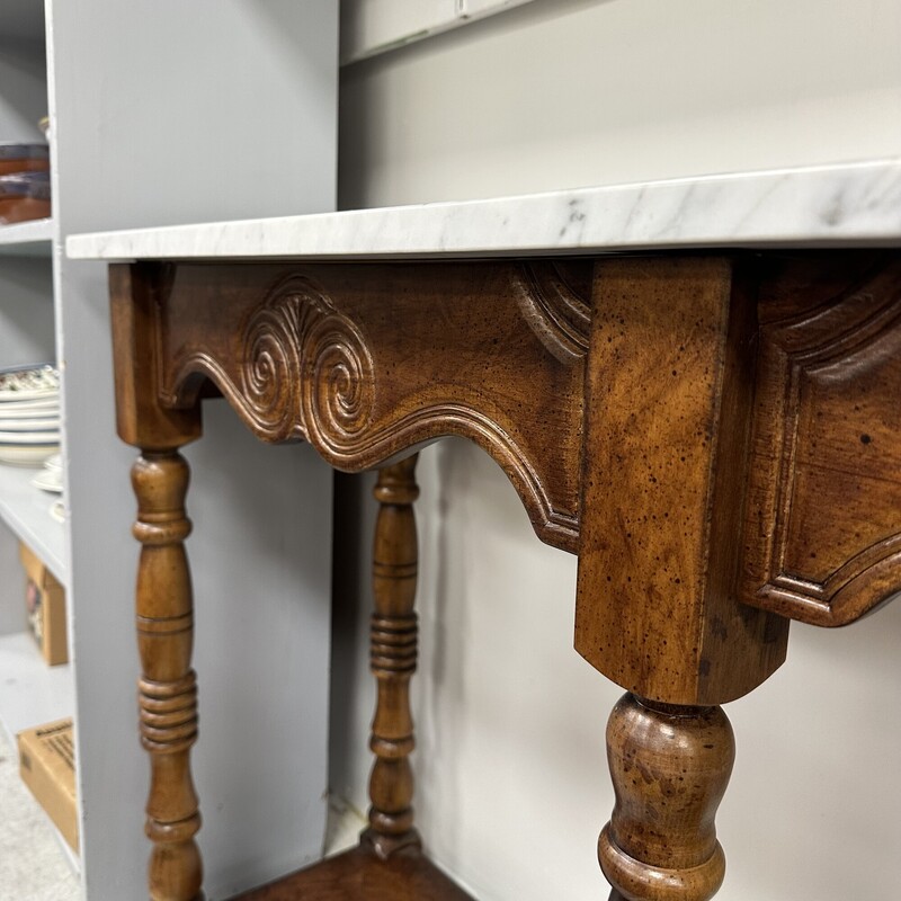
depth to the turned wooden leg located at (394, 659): 5 ft
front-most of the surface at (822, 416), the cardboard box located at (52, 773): the surface at (822, 416)
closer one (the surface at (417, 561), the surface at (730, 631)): the surface at (730, 631)
